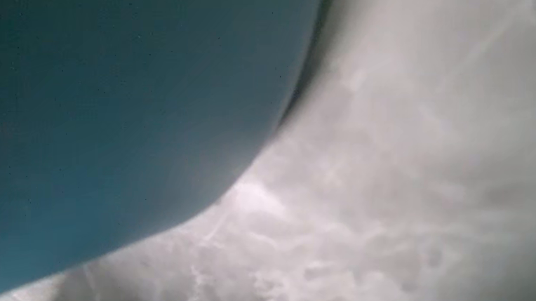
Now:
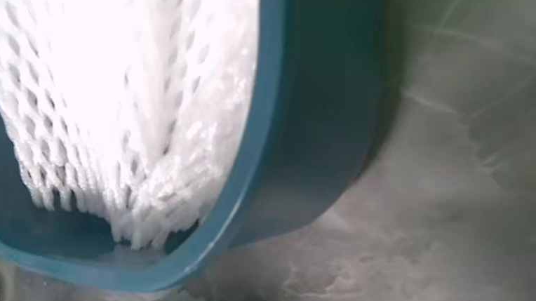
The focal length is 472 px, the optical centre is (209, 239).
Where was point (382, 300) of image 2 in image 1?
out of view
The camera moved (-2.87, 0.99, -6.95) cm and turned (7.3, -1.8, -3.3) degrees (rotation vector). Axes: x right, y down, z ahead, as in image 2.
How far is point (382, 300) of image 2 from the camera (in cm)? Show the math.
Match in image 1: out of view, so can't triangulate
Depth ≈ 14.0 cm
